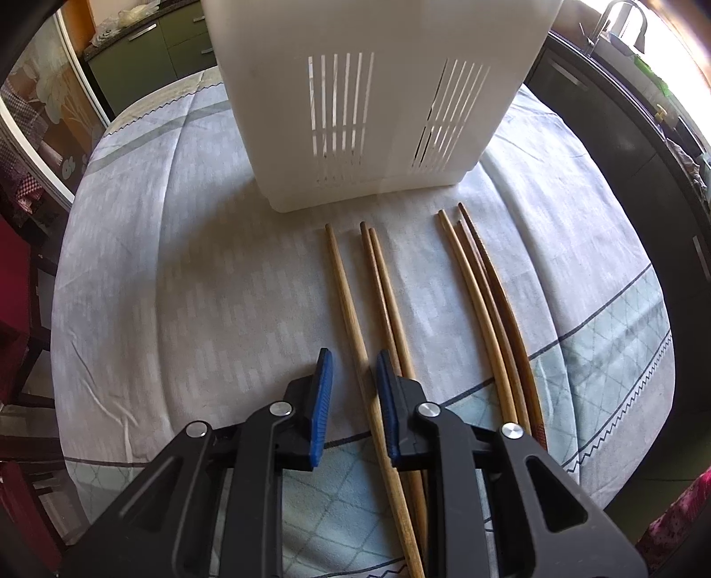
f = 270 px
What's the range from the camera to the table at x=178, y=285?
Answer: The table at x=178, y=285 has a depth from the camera of 5.4 inches.
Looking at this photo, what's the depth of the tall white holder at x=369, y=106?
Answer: In camera coordinates, the tall white holder at x=369, y=106 has a depth of 3.7 inches.
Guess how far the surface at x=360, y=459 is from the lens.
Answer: The distance from the camera to the surface at x=360, y=459 is 4.5 inches.
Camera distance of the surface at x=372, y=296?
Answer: The range from the camera to the surface at x=372, y=296 is 5.5 inches.
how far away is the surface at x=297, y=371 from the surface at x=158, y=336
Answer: Straight-line distance, the surface at x=158, y=336 to the surface at x=297, y=371: 3.4 inches.
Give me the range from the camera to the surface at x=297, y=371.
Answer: In camera coordinates, the surface at x=297, y=371 has a depth of 5.0 inches.
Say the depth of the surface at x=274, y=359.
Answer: Relative to the camera, the surface at x=274, y=359 sits at a depth of 5.0 inches.
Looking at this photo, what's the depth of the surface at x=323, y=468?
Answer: The surface at x=323, y=468 appears at a camera distance of 4.4 inches.
